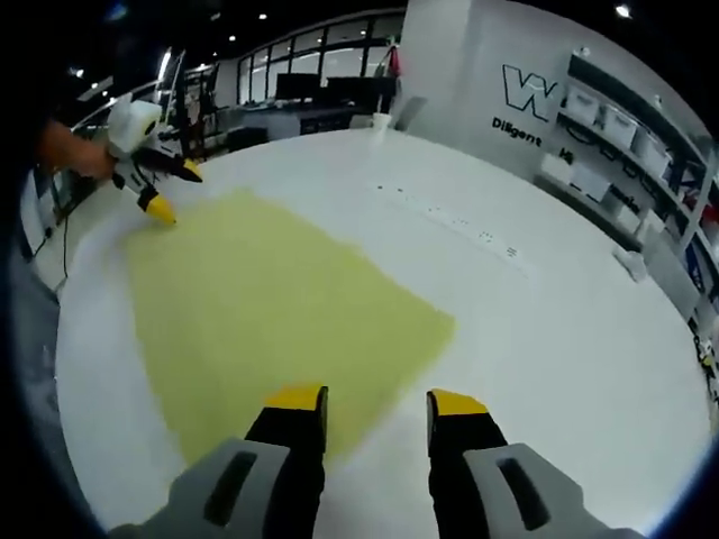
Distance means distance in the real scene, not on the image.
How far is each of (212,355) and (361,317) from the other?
11.7cm

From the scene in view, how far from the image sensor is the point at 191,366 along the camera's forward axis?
126 mm

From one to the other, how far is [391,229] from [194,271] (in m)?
0.228

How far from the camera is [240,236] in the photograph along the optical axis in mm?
235

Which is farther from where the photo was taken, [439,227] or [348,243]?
[439,227]

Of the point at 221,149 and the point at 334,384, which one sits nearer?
the point at 334,384

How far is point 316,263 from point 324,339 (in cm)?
8.3

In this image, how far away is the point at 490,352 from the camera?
6.92 inches

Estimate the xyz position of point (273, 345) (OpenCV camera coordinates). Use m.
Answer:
(-0.070, 0.045, 0.152)

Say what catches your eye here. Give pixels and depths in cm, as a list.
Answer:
- white table (562, 337): 19.2 cm

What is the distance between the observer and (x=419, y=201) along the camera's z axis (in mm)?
356

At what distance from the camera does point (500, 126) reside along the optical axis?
172.6 cm

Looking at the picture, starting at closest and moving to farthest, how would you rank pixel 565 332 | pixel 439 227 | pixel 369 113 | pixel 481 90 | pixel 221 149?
pixel 565 332 → pixel 439 227 → pixel 481 90 → pixel 369 113 → pixel 221 149

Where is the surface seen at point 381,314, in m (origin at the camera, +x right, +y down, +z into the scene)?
(0.006, 0.026, 0.184)

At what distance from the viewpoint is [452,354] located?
172mm

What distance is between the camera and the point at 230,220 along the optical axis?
25.5 centimetres

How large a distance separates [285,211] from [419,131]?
243.2cm

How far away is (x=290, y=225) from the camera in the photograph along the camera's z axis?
261 millimetres
